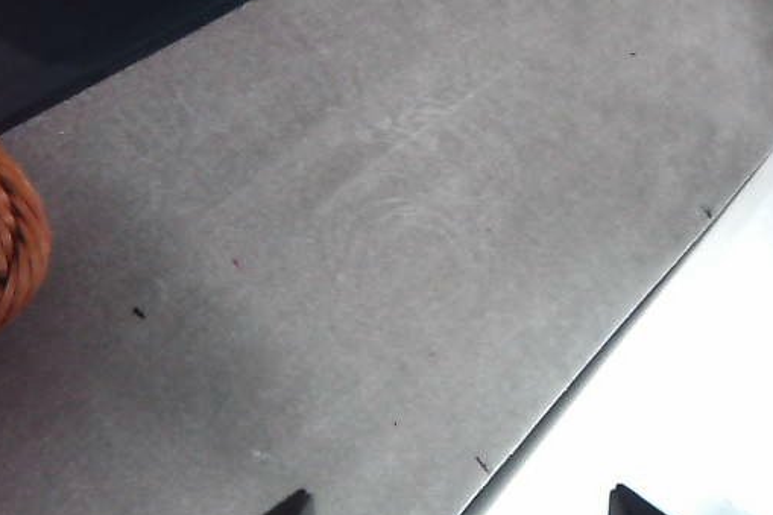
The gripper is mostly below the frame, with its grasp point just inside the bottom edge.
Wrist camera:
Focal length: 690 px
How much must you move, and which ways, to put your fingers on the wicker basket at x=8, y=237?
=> From the current fingertip position, the wicker basket at x=8, y=237 is reached by moving 134 mm to the left, 29 mm up and 95 mm forward.
